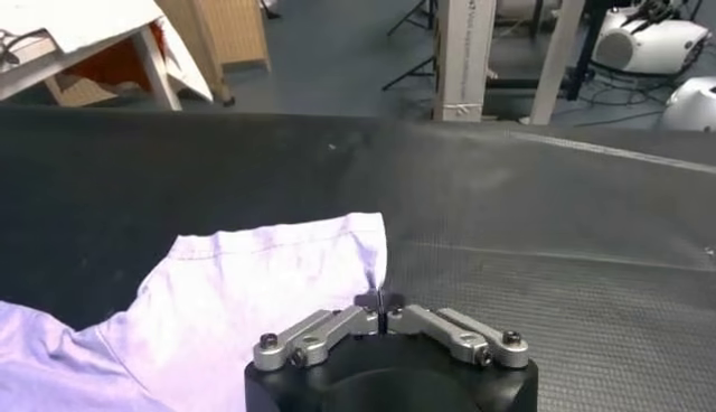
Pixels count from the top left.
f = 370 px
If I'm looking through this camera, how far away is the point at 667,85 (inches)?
78.9
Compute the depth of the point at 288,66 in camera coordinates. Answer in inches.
101.3
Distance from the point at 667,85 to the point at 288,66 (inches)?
90.2
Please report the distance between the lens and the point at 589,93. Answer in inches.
78.9
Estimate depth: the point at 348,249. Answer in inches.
10.0
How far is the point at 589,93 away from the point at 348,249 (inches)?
89.1
